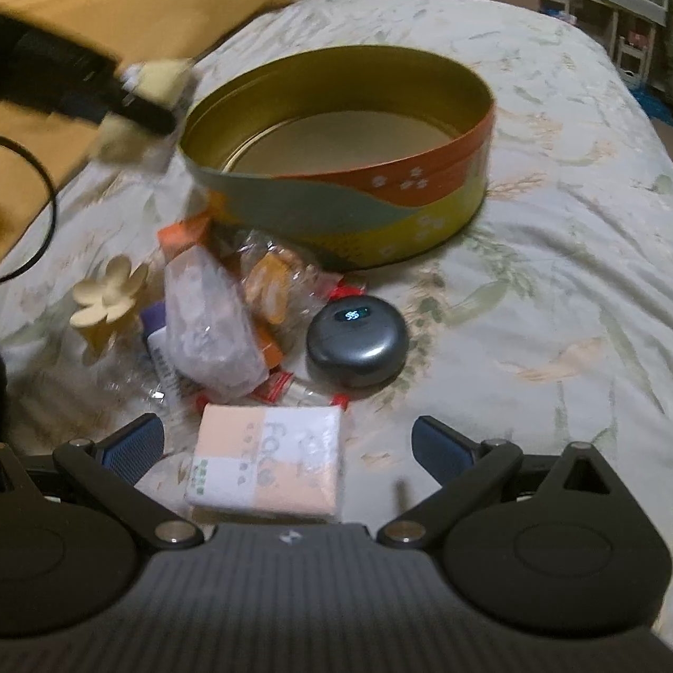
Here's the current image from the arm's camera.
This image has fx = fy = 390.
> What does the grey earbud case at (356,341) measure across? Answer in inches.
2.3 in.
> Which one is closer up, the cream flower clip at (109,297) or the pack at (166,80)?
The pack.
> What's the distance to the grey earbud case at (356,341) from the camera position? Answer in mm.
212 mm.
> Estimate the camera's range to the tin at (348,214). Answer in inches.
9.0 in.
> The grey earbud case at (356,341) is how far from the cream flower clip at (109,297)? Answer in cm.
17.7 cm.
